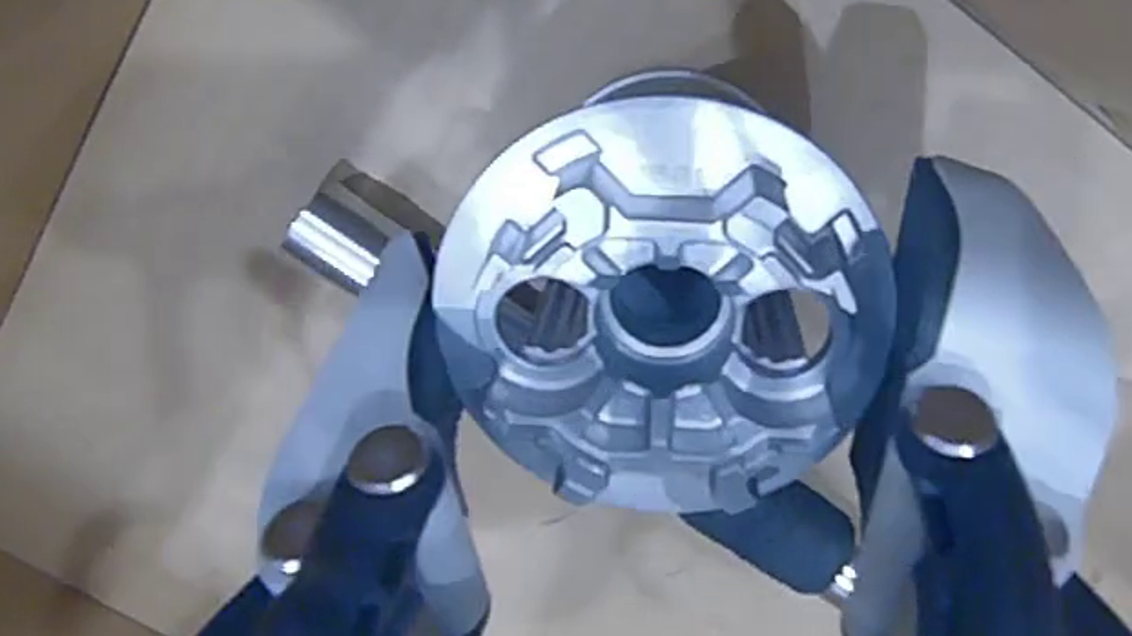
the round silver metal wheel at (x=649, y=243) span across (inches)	2.1
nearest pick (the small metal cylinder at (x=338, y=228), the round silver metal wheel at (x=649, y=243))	round silver metal wheel
